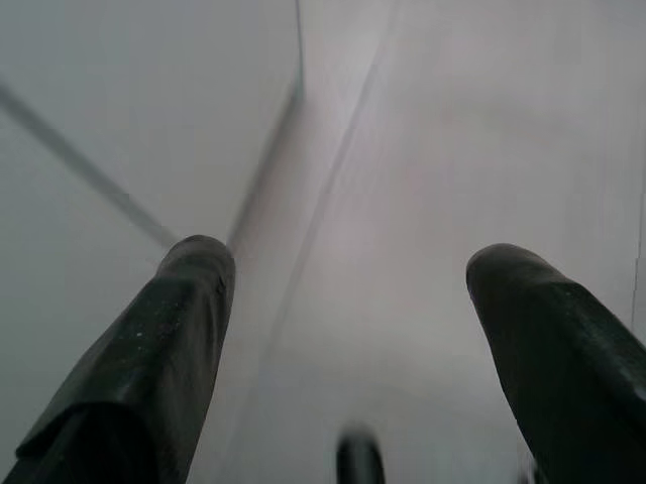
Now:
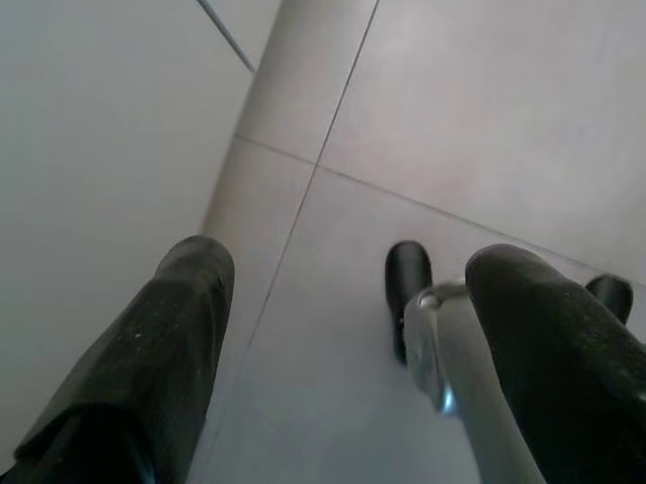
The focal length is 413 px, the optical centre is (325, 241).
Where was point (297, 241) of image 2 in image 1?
[243, 437]
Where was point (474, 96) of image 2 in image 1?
[402, 293]
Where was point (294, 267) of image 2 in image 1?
[239, 466]
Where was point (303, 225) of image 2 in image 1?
[249, 419]
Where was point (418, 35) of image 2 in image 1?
[350, 244]
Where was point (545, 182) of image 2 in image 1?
[472, 367]
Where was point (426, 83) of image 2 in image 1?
[360, 282]
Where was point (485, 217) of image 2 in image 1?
[423, 403]
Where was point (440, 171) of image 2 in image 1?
[378, 361]
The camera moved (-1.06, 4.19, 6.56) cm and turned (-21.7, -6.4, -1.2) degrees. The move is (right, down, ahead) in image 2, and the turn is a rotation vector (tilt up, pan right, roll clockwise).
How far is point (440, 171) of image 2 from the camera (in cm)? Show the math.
In image 1: (378, 361)
Lens distortion: small
With the camera's turn undone = (378, 361) rotated by (21.7, 6.4, 1.2) degrees = (423, 203)
Shift in y = 203 - 171 = 32 px
Pixels from centre = 203 - 241 = -38 px
Depth = (focal length · move down - pixels from centre · move ahead) / shift = (413 · 4.19 - (-38) · 6.56) / 32 = (1730.47 - (-249.28)) / 32 = 1979.75 / 32 = 61.9 cm
